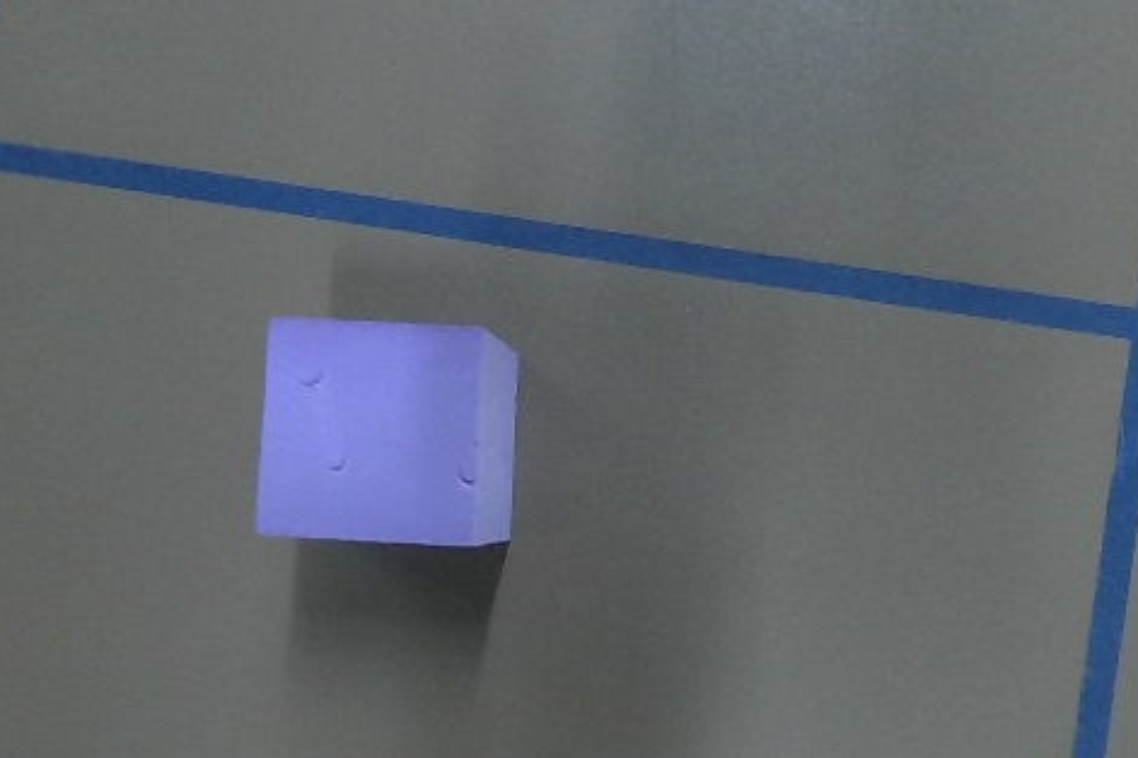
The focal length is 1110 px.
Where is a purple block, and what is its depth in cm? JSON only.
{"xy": [385, 438], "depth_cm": 30.5}
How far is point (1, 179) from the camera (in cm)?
37.8
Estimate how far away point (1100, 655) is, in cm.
34.6
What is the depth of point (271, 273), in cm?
37.0
